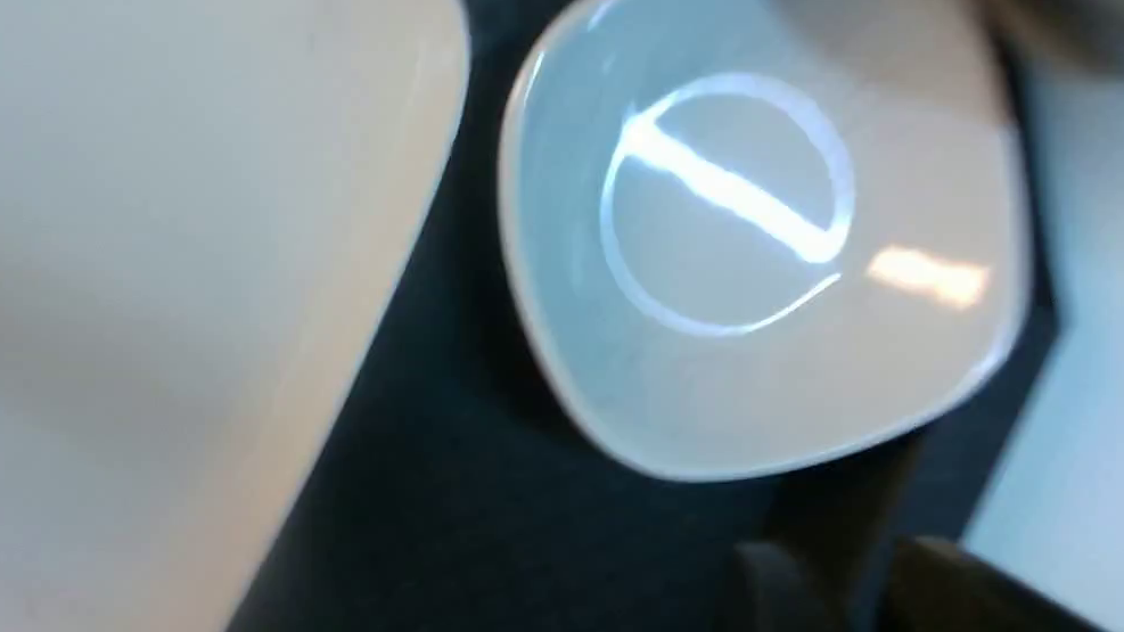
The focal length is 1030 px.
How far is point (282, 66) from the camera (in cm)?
23.6
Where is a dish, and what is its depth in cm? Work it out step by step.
Location: (738, 221)
Opposite edges: (506, 269), (1015, 136)
Size in the image = √((1015 - 506)² + (269 - 136)²) = 526 px
True size ≈ 12.7 cm
Depth = focal length × true size / size in the image = 1030 × 12.7 / 526 = 24.9 cm
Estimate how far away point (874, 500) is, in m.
0.262
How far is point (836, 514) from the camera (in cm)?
26.7
